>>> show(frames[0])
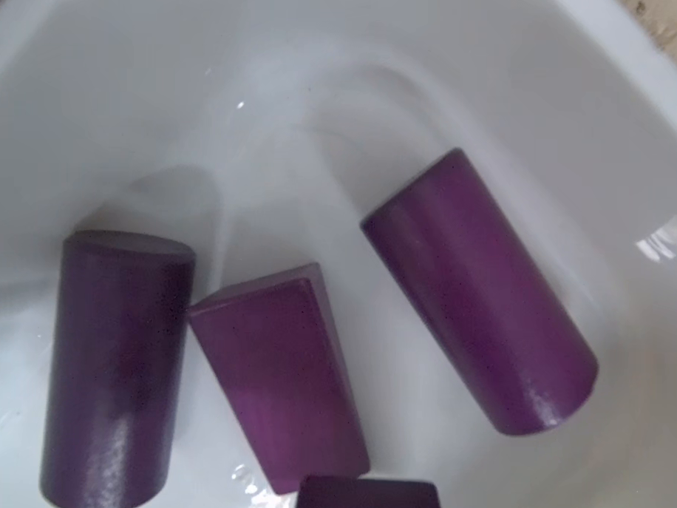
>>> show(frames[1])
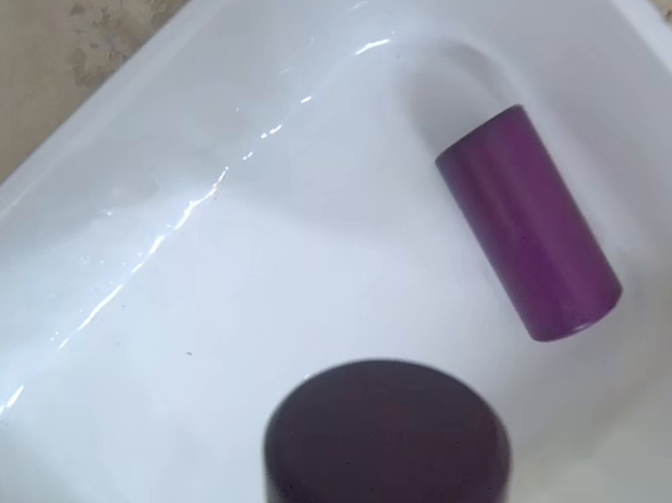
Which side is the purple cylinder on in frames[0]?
right
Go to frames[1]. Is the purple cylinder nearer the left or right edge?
right
